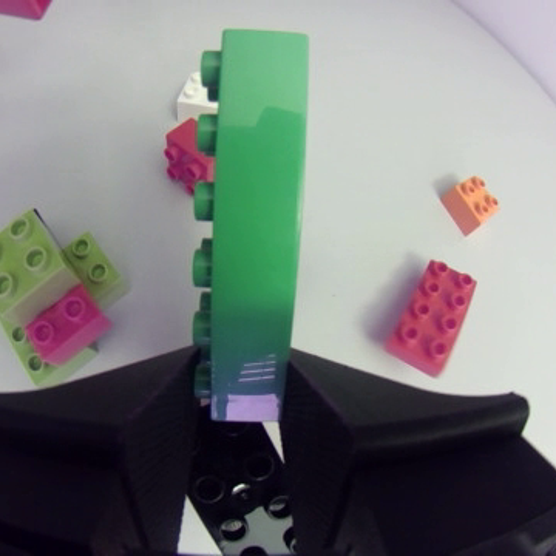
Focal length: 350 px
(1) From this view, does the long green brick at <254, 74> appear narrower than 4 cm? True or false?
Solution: true
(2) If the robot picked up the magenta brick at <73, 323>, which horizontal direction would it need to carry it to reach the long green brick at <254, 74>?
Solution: right
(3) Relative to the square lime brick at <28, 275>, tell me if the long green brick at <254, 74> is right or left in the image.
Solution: right
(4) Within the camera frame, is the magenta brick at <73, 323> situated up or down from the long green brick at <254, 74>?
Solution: down
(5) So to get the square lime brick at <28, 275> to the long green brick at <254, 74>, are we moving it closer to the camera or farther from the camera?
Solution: closer
